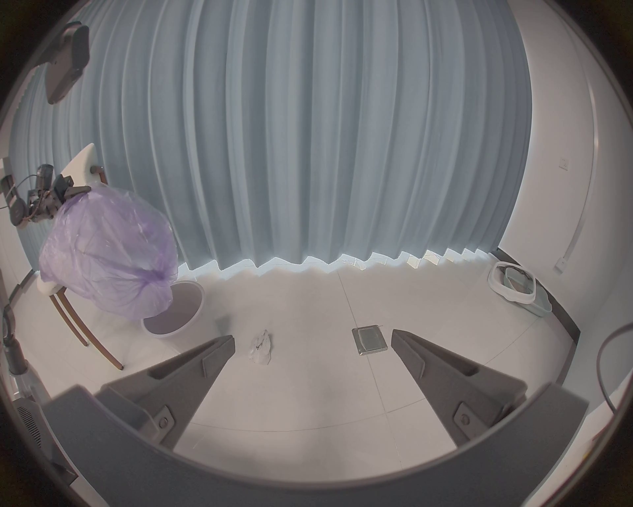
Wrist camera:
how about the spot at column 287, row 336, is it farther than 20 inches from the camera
Yep
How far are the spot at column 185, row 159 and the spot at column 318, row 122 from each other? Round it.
About 24 inches
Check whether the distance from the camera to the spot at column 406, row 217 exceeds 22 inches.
Yep
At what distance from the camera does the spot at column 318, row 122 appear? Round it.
About 23 inches
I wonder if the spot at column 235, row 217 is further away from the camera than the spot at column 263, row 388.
Yep
